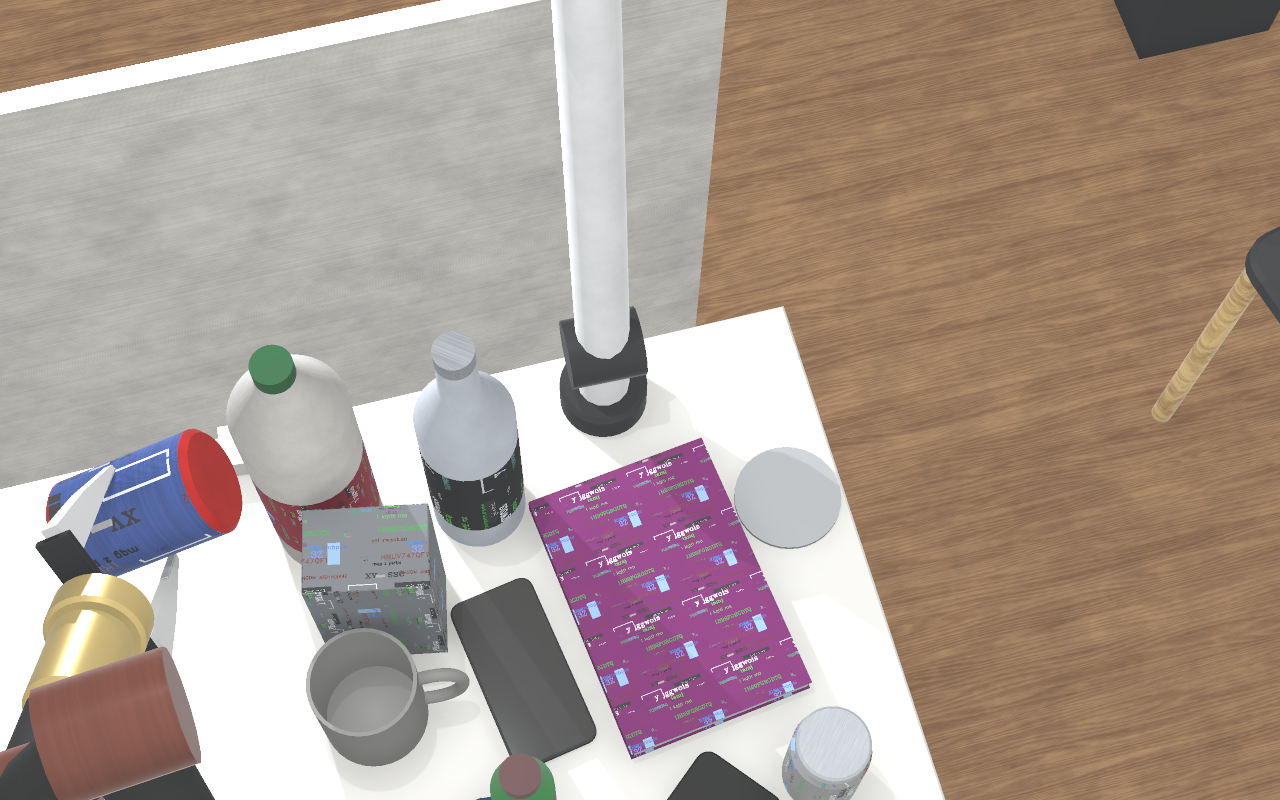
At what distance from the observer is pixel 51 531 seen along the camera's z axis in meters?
1.174

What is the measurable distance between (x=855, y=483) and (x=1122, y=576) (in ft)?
1.228

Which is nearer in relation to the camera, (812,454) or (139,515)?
(139,515)

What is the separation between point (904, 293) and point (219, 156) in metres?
1.296

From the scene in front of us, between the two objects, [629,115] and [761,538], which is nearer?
[761,538]

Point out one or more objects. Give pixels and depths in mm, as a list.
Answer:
- bottle [522,779]: 1362 mm
- box [376,573]: 1392 mm

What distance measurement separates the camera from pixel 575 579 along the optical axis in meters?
1.553

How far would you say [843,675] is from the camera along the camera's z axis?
1544 millimetres

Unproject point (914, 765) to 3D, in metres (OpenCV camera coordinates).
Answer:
(0.216, 0.287, 1.516)

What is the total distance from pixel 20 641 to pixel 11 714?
0.195 feet

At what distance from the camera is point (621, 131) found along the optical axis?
1.282 meters

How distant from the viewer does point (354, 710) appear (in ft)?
4.993

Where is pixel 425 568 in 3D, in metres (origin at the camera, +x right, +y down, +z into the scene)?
(-0.155, 0.122, 1.394)

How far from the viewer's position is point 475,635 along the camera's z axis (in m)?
1.543

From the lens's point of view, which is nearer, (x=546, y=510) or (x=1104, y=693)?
(x=546, y=510)

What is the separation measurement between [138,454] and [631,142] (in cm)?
70.3

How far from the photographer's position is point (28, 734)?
1.070 m

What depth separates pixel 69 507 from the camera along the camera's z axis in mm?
1197
